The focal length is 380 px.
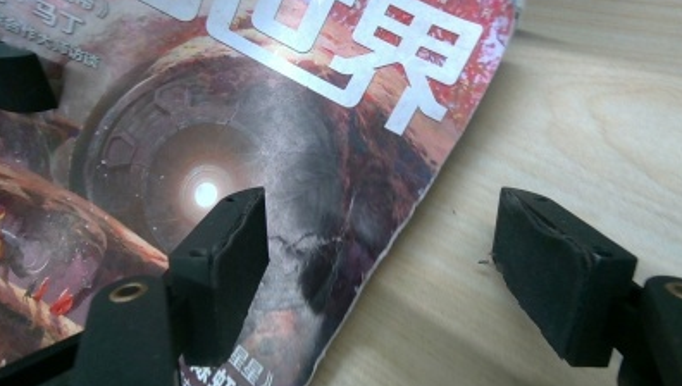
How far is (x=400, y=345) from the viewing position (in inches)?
4.22

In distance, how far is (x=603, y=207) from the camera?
0.10 metres

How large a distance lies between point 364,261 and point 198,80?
85 millimetres

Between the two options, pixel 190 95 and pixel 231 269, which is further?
pixel 190 95

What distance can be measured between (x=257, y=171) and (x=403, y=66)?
5.6 centimetres

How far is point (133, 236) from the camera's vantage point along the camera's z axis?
131 mm

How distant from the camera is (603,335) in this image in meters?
0.06

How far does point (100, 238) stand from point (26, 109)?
0.180 ft

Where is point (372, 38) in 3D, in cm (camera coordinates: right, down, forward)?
(1.0, -5.0, 11.9)

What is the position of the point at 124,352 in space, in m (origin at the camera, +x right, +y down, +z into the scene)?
(-0.029, 0.021, 0.050)

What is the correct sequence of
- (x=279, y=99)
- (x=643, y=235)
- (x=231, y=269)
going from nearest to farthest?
(x=231, y=269)
(x=643, y=235)
(x=279, y=99)

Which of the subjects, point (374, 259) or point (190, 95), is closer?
point (374, 259)

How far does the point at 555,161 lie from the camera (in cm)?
11.2

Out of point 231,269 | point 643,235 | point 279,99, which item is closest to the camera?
point 231,269

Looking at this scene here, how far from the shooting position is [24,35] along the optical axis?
0.462 feet

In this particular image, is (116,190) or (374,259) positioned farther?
(116,190)

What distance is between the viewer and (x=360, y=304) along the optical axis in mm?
115

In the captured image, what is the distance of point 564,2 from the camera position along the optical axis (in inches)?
5.18

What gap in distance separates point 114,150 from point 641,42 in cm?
18.4

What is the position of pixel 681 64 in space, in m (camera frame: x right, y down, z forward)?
(0.103, -0.039, 0.110)

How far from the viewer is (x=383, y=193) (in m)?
0.11

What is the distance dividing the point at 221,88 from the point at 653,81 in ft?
0.46

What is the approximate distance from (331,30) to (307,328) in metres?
0.10
